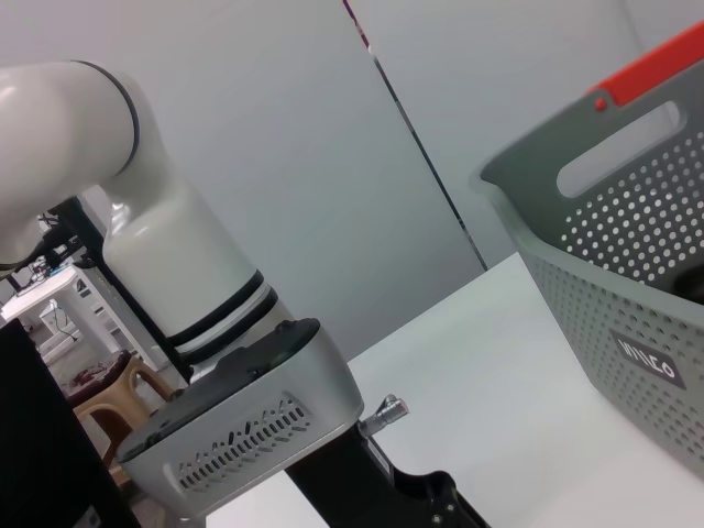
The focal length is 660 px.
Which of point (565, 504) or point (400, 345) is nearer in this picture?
point (565, 504)

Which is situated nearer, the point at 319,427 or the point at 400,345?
the point at 319,427

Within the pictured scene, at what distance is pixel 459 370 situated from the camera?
646mm

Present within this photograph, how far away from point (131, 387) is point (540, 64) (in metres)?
2.004

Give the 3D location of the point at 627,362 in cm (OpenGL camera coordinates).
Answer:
(15.6, -5.5, -39.1)

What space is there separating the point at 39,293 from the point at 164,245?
12.740 feet

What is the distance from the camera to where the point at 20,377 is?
811 mm

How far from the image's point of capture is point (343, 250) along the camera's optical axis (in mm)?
878

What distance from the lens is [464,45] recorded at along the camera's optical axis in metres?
0.830

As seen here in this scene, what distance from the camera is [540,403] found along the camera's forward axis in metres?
0.540

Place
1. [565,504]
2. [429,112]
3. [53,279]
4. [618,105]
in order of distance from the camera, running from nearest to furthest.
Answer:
[565,504] < [618,105] < [429,112] < [53,279]

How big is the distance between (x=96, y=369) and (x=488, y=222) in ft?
6.816

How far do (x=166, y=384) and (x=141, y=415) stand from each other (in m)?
0.301

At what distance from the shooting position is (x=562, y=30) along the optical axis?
83.5 centimetres

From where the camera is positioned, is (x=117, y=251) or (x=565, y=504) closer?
(x=117, y=251)

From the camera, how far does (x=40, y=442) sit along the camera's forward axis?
820 millimetres

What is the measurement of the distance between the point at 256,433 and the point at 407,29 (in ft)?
2.107

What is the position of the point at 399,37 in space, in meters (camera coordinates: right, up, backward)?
(0.050, 0.281, -0.817)

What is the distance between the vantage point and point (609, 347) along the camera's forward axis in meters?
0.403

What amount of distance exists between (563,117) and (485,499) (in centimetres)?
28.7

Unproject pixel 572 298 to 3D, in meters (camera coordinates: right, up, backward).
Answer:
(0.132, -0.019, -0.415)

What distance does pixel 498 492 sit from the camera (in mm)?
480

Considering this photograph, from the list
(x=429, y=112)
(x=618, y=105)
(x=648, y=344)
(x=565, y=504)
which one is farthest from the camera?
(x=429, y=112)
